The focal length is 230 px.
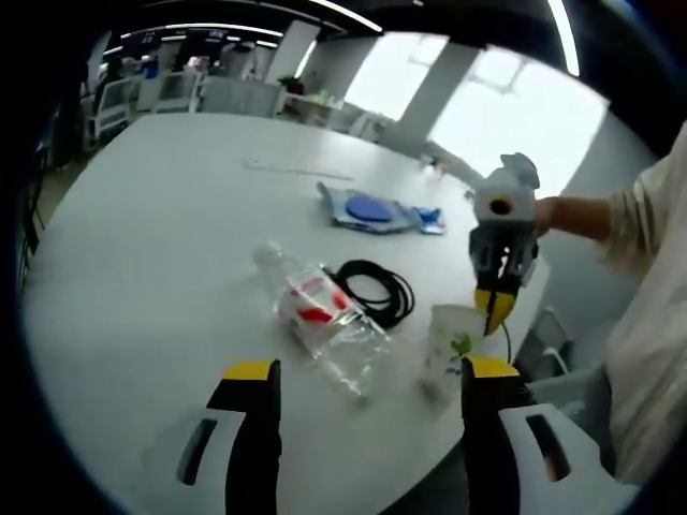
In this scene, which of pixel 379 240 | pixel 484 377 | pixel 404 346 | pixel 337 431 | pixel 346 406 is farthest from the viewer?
pixel 379 240

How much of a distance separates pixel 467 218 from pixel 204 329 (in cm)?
95.4

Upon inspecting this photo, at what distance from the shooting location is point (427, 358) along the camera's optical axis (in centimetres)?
22.0

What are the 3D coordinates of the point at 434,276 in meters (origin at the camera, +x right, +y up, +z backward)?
(0.127, -0.021, -0.404)

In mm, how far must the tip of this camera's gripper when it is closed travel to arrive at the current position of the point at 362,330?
68

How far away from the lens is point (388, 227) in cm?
43.9

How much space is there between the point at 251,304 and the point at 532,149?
261.2 cm

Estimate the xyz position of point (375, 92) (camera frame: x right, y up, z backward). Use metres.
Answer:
(0.174, 2.907, -3.053)

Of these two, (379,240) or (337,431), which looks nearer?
(337,431)

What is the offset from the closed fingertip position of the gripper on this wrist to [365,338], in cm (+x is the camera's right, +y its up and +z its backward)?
(0.3, -1.4, -6.8)

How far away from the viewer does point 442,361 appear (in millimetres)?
205

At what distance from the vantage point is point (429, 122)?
247.4 centimetres

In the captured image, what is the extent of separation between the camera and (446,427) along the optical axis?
0.191m

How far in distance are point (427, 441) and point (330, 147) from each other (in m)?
0.868

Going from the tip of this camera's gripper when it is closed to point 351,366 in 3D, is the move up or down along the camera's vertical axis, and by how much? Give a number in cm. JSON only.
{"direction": "down", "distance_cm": 3.9}

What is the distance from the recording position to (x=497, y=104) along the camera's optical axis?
1.772m

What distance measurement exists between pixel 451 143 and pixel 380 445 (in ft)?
9.566

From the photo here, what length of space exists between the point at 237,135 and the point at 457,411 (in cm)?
80.2

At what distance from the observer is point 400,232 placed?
47.2cm

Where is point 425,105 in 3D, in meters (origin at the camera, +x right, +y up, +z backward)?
(0.820, 2.149, -2.455)

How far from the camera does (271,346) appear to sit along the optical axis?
18.8cm

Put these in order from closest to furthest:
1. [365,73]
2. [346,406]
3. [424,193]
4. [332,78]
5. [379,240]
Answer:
[346,406], [379,240], [424,193], [365,73], [332,78]

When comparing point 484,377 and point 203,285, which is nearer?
point 484,377

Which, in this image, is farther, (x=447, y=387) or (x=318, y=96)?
(x=318, y=96)

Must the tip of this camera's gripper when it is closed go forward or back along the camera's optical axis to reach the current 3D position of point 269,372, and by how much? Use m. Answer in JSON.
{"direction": "back", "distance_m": 0.033}

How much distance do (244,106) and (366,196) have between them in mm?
1044

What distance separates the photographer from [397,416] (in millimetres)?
186
